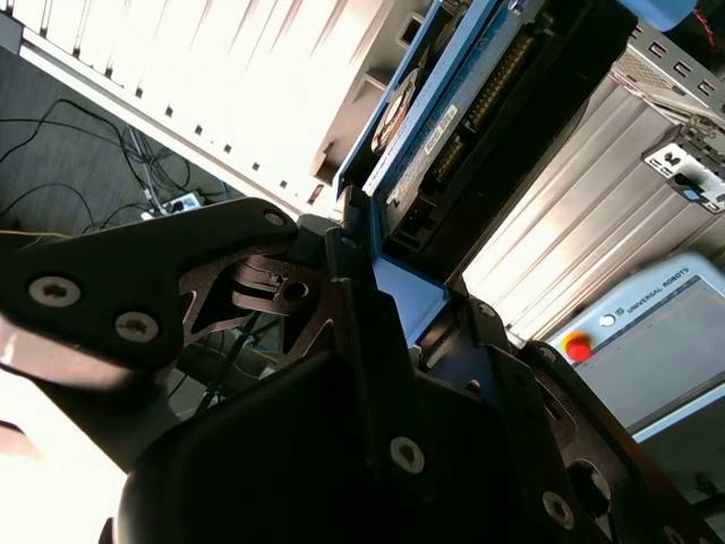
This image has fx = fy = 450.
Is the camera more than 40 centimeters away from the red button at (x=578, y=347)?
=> yes
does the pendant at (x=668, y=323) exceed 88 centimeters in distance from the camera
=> no
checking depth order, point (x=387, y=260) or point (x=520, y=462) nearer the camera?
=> point (x=520, y=462)
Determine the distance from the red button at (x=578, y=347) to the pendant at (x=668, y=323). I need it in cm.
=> 11.4 centimeters
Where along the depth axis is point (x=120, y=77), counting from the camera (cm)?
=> 52.2 centimeters
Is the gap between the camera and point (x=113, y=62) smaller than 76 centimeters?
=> yes
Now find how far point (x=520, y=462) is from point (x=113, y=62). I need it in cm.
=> 60.6 centimeters
